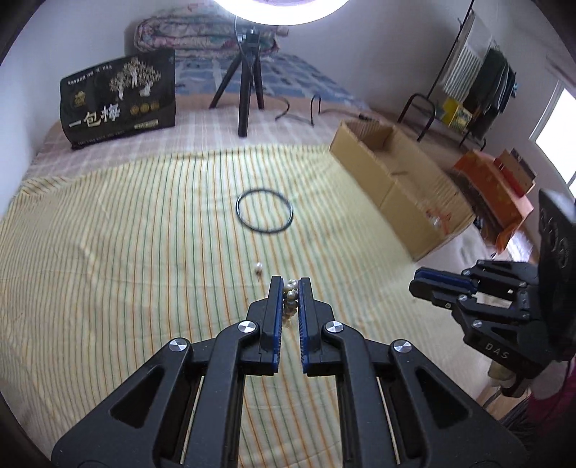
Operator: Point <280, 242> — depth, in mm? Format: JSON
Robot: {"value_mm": 243}
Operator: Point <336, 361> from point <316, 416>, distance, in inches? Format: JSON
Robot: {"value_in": 5.6}
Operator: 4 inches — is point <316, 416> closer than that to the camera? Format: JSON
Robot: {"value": false}
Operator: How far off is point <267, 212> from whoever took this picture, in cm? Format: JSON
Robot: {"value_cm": 26.6}
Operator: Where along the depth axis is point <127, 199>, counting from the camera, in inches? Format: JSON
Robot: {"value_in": 8.8}
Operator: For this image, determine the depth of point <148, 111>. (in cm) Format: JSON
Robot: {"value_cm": 29.0}
